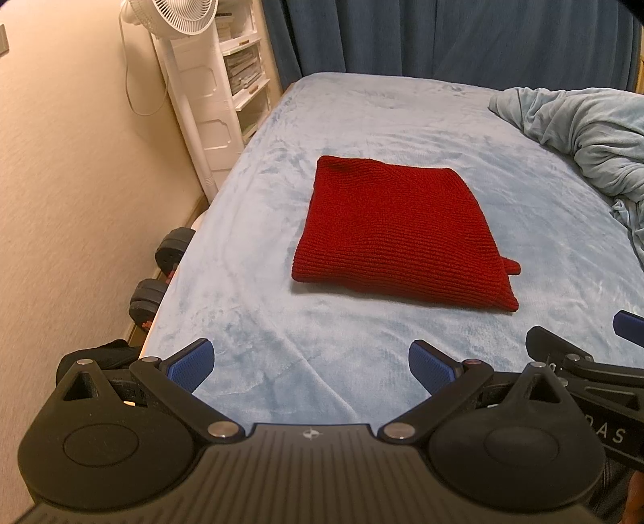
The direct distance between the bed at column 354, row 120 and the surface at column 104, row 385 works out to 921 millimetres.
The z-distance from the camera to the folded knit garment at column 397, row 236 is 381 millimetres.
Measured from the camera, the surface at column 104, row 385 is 66 millimetres away.
The distance from the camera to the surface at column 496, row 336 is 350 millimetres.
